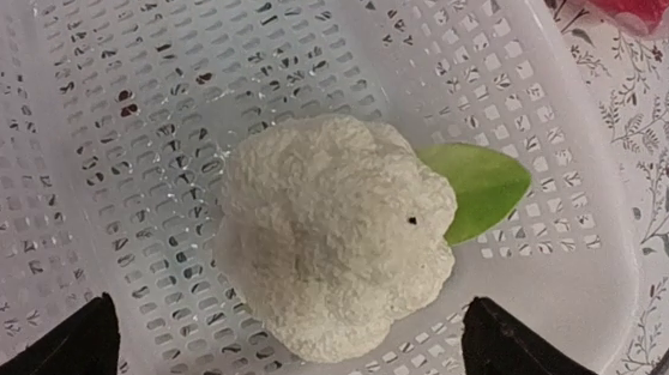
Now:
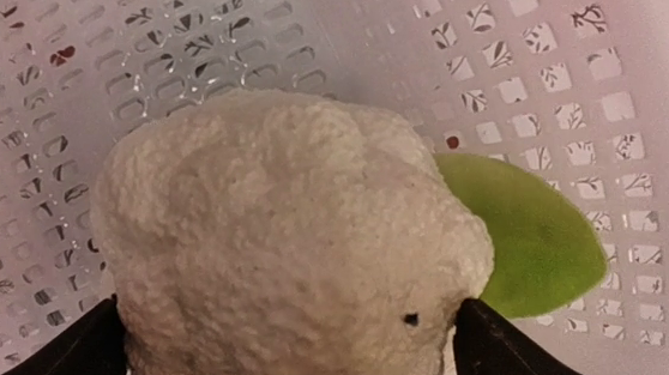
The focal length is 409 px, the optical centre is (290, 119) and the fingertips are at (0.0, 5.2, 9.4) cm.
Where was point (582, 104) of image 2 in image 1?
[527, 115]
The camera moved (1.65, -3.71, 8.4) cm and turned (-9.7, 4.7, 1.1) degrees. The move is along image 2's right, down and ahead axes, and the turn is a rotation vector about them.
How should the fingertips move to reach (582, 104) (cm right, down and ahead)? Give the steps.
Same point in image 1: (527, 115)
Lens distortion: too large to triangulate
Depth ≈ 8.1 cm
Right of the camera ≈ 7.0 cm
Down from the camera ≈ -0.4 cm
From the fingertips = (right, down, depth) − fingertips = (7.0, -0.4, 8.1) − (0.0, 5.2, 9.4) = (7.0, -5.6, -1.3) cm
Between the fingers? no
